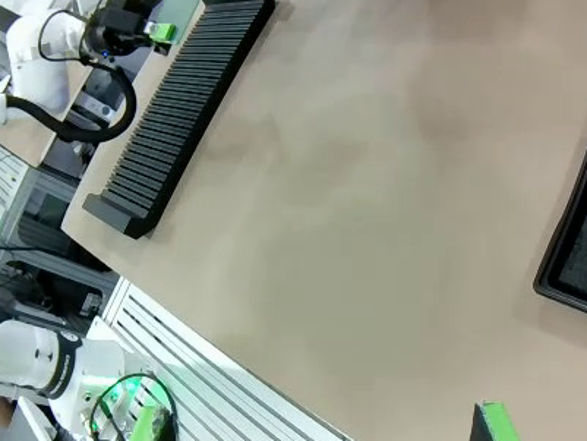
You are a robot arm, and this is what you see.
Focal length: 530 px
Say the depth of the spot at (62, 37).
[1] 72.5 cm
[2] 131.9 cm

[1]

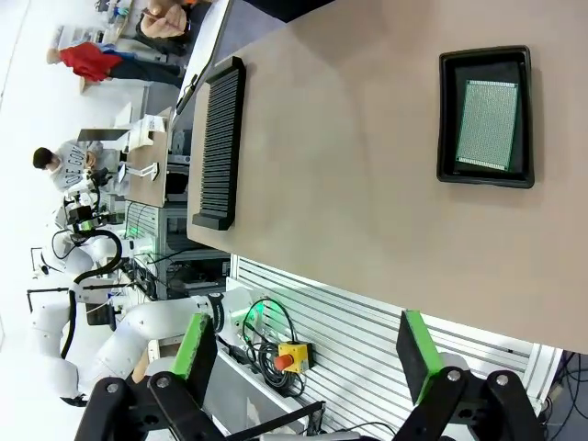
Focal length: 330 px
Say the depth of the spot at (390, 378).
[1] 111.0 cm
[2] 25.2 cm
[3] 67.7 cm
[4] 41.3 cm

[3]

